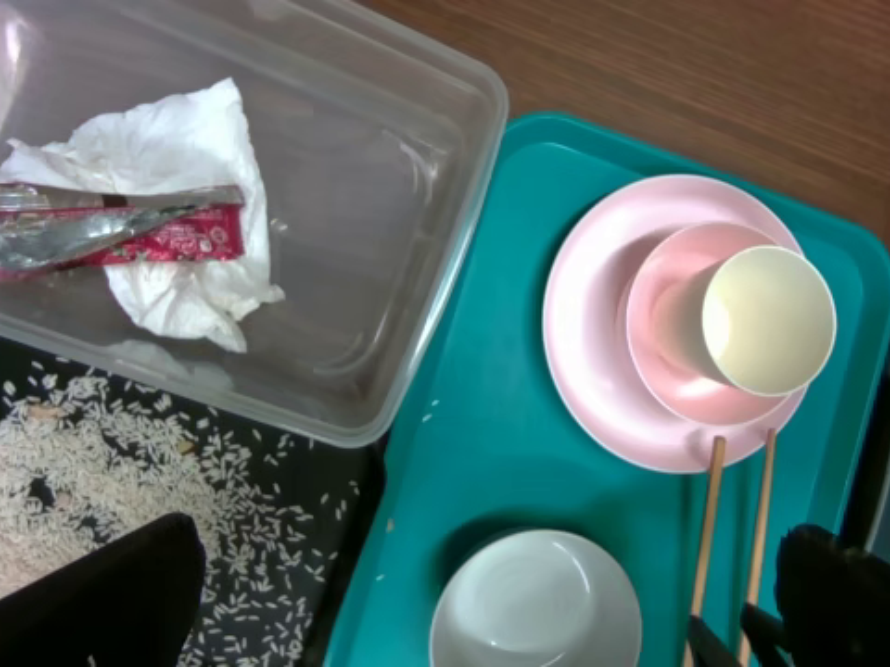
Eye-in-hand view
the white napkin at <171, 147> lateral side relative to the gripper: left
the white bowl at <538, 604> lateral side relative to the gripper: right
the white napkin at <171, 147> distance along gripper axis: 26 centimeters
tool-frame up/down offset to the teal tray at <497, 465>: 17 centimeters down
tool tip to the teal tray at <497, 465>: 28 centimeters
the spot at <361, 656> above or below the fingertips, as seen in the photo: below
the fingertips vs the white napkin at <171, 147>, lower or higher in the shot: lower
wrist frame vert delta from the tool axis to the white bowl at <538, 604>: 24 centimeters down
